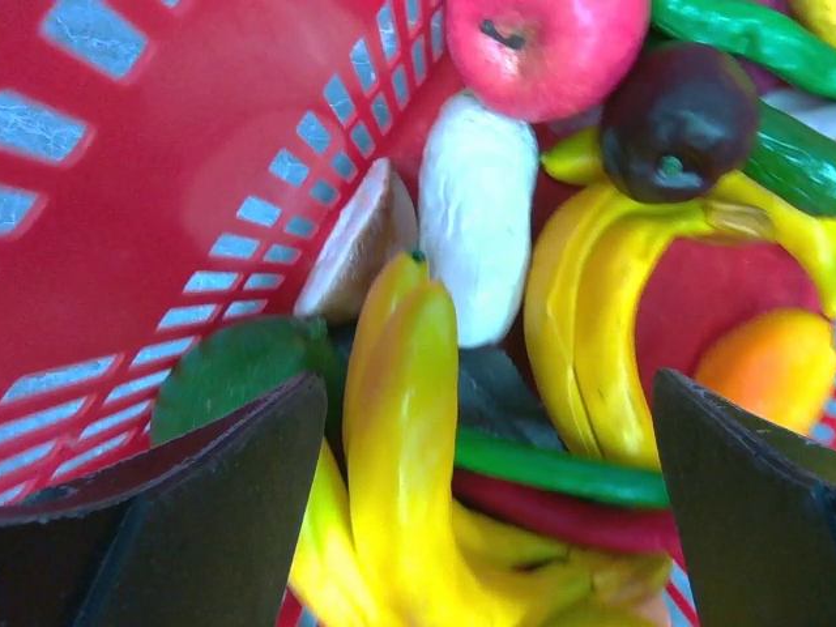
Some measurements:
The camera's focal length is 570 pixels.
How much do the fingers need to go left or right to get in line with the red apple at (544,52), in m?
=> That's 0.021 m to the right.
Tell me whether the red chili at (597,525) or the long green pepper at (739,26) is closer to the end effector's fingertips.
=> Closer one's the red chili.
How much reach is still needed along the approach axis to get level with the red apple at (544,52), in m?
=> 0.123 m.
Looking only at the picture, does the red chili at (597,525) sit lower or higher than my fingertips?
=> The red chili at (597,525) is lower in the picture.
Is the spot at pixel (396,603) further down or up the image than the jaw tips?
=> The spot at pixel (396,603) is further down in the image.
